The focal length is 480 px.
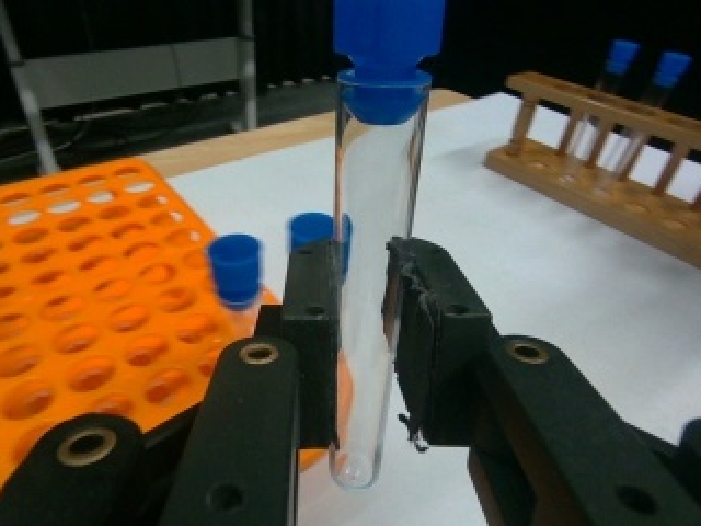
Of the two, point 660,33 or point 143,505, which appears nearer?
point 143,505

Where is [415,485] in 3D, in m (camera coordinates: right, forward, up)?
(0.028, 0.208, -0.097)

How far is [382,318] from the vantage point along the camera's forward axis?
81mm

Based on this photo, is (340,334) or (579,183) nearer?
(340,334)

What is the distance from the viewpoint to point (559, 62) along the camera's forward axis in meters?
1.12

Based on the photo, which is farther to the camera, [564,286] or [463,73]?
[463,73]

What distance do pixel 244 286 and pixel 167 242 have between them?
0.432ft

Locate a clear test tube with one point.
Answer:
(377, 272)

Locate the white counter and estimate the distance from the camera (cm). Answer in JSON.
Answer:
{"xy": [559, 264], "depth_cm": 35.0}

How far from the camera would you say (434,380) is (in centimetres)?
7.5

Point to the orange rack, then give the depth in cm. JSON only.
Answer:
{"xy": [62, 318], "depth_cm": 20.1}

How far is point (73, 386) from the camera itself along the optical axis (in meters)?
0.17

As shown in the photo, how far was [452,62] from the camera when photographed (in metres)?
1.36

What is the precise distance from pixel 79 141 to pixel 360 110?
2063mm

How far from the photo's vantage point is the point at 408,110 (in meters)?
0.06

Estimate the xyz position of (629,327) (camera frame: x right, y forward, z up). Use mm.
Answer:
(172, 304, -40)

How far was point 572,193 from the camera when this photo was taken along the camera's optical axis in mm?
413

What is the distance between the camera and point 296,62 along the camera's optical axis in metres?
2.39

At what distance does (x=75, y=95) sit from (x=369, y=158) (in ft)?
5.75

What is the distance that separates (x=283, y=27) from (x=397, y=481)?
2.39 meters
